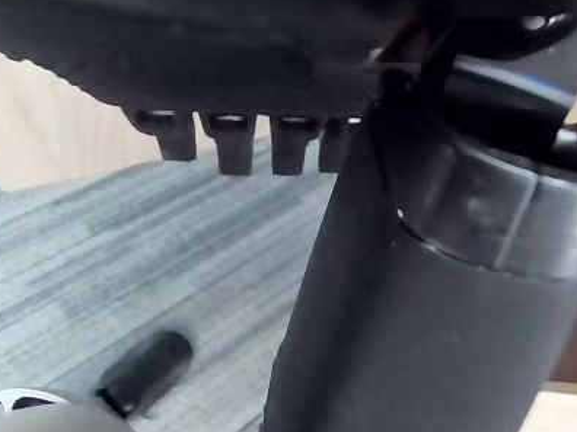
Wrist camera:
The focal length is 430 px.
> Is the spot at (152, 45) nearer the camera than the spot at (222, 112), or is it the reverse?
spot at (152, 45)
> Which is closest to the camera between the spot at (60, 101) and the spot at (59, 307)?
spot at (60, 101)
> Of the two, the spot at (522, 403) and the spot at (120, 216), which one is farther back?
spot at (120, 216)
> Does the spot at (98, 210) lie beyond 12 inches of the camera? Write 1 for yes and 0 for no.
1
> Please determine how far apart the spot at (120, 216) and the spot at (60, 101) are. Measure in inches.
9.1
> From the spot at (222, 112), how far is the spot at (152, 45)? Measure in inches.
1.6
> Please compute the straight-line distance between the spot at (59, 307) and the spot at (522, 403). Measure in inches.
23.4
